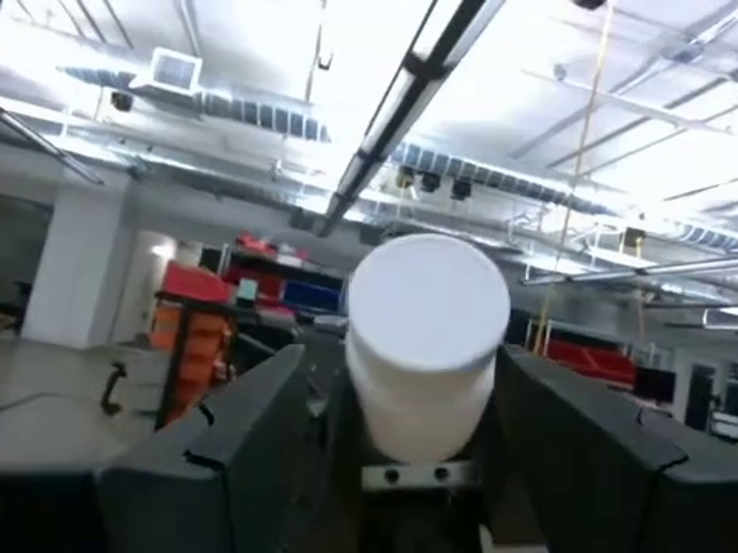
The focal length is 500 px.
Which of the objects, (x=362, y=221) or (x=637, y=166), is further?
(x=362, y=221)

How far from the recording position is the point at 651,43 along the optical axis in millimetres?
3091

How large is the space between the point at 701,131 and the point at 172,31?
13.437 ft

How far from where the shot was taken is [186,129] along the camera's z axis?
506.9cm

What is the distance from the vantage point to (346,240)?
557.8cm

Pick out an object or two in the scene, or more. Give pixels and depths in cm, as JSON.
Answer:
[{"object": "bottle", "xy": [426, 361], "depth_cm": 10.4}]

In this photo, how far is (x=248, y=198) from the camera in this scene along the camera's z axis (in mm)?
5541

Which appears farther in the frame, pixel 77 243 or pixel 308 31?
pixel 77 243

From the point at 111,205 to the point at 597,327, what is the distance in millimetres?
5622

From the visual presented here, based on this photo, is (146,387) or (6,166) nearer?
(146,387)

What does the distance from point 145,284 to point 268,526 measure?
6.168 m

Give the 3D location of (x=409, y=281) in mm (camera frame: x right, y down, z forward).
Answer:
(9, 1, 112)

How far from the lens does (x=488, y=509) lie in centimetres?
19.4

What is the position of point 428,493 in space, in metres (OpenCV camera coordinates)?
(0.024, 0.089, 0.202)

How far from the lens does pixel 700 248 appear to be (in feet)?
16.865

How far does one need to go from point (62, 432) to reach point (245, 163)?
3.142m

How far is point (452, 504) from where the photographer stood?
20.5cm

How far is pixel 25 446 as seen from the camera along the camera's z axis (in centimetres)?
308.7
